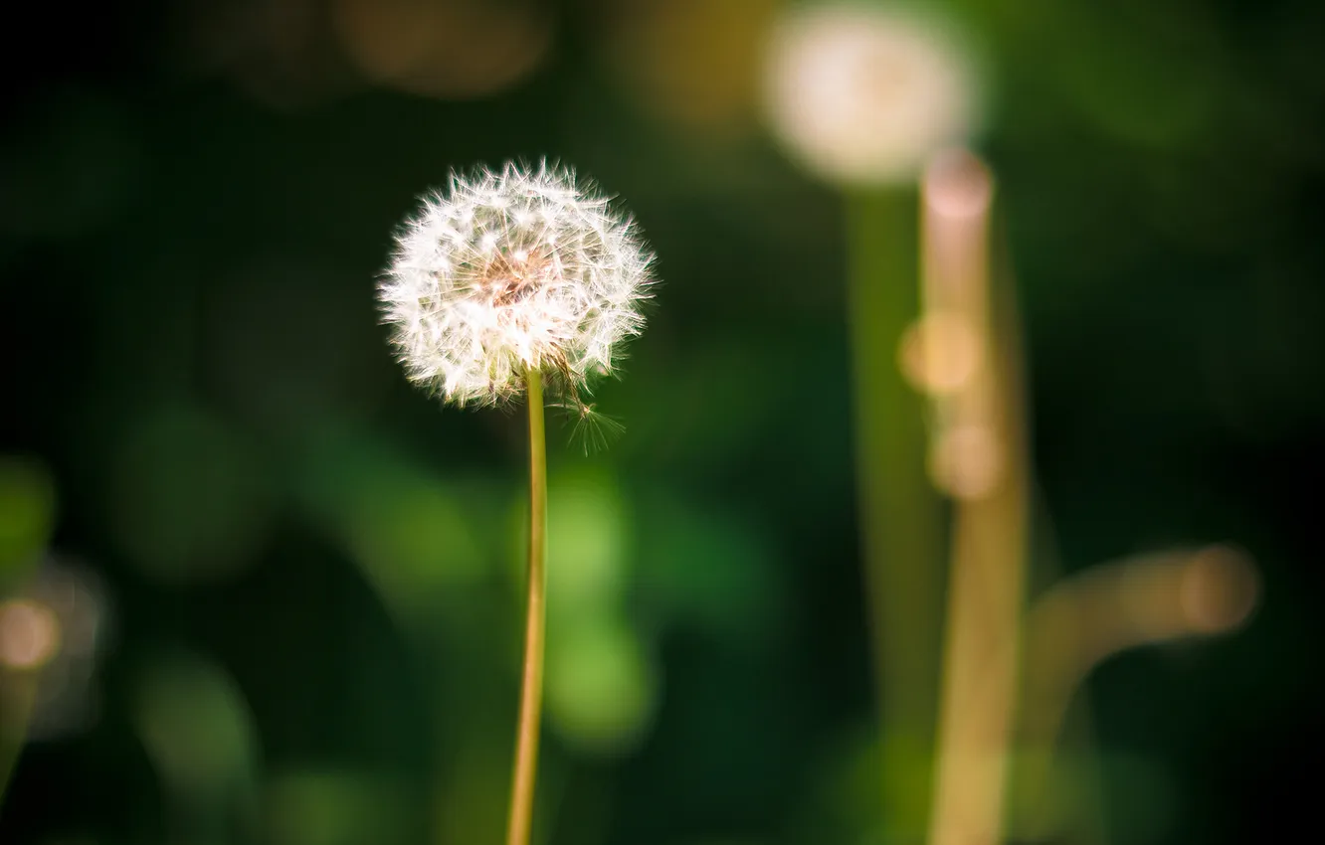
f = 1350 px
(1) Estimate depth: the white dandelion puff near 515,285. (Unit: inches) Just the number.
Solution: 8.5
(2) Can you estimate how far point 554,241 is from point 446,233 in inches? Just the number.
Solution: 0.7
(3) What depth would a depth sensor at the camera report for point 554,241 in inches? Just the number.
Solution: 8.7
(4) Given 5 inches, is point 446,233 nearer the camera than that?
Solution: no
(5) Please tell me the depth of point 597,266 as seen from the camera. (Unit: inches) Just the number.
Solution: 8.8
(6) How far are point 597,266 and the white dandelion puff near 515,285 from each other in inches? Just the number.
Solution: 0.6
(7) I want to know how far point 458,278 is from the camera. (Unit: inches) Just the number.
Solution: 8.7
